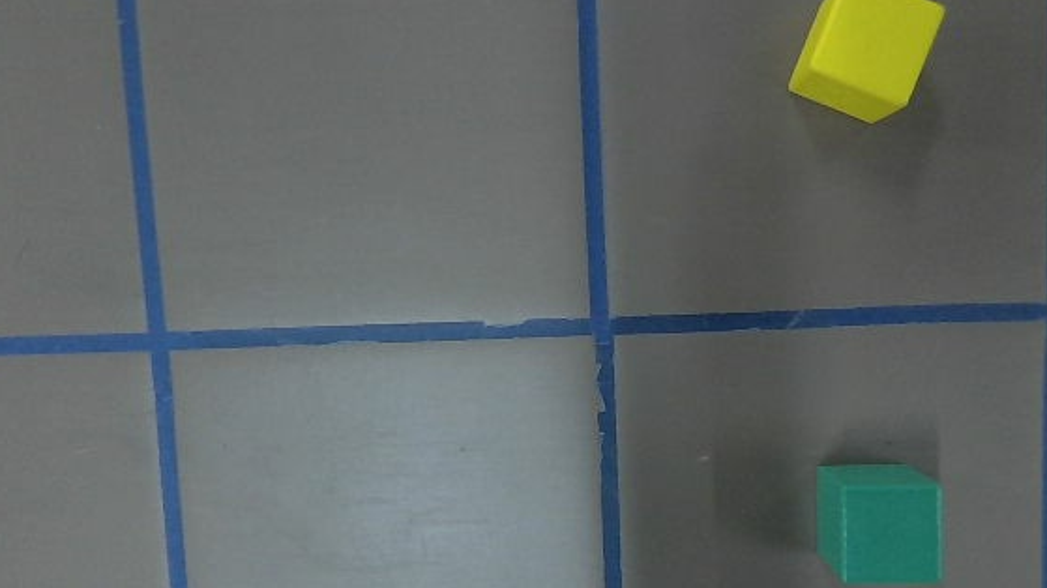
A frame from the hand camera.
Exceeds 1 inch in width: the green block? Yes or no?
yes
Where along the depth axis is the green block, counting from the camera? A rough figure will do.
The image puts the green block at a depth of 17 inches.
